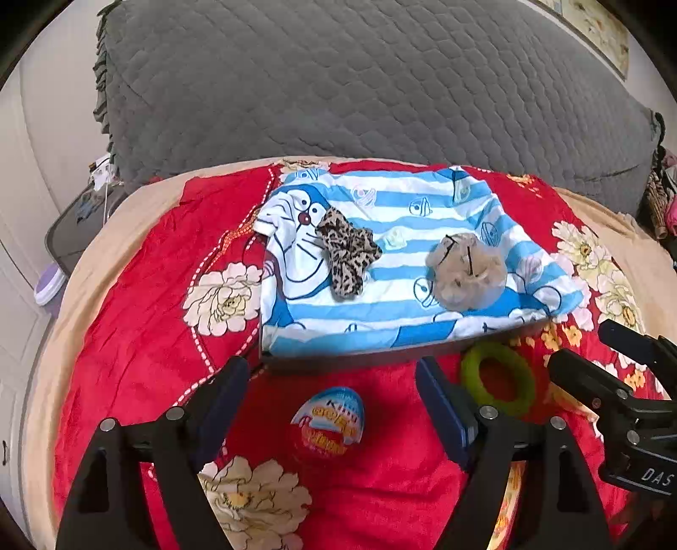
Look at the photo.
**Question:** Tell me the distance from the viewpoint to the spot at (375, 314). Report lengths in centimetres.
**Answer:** 25.6 centimetres.

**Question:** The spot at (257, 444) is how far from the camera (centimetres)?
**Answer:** 17.7 centimetres.

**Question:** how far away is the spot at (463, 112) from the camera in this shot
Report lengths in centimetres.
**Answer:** 44.5 centimetres.

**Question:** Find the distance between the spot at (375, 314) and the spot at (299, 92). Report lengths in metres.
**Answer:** 0.476 metres.

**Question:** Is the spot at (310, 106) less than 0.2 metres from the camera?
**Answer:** No.

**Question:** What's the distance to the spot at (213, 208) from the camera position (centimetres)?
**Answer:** 36.6 centimetres.

